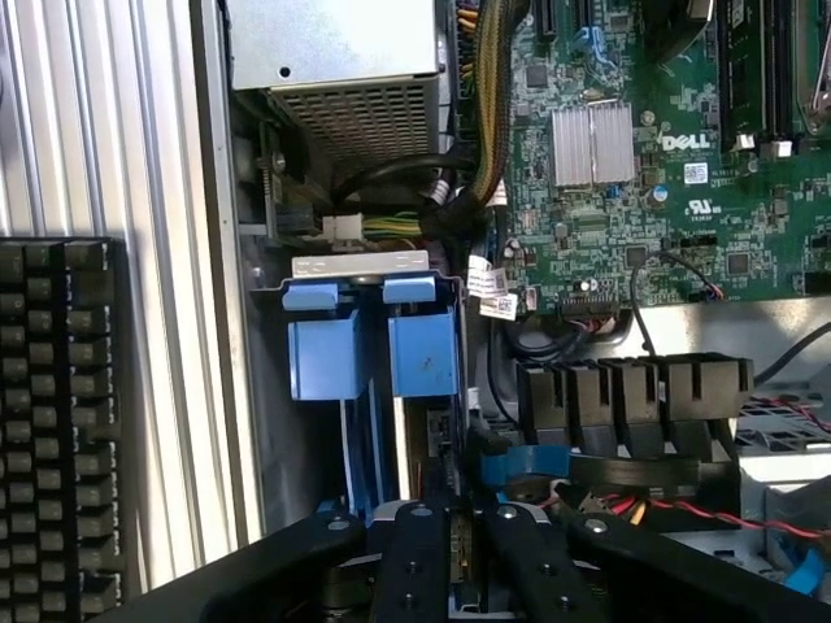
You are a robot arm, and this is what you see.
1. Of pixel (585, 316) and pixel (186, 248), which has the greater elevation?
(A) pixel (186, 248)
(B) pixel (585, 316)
(B)
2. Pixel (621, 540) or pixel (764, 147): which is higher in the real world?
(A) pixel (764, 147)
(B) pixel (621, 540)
(B)
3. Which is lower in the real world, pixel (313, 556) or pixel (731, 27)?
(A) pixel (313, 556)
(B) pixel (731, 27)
(B)
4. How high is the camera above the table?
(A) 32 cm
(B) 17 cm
(A)
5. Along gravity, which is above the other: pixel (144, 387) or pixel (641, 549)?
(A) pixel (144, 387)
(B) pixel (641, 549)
(B)
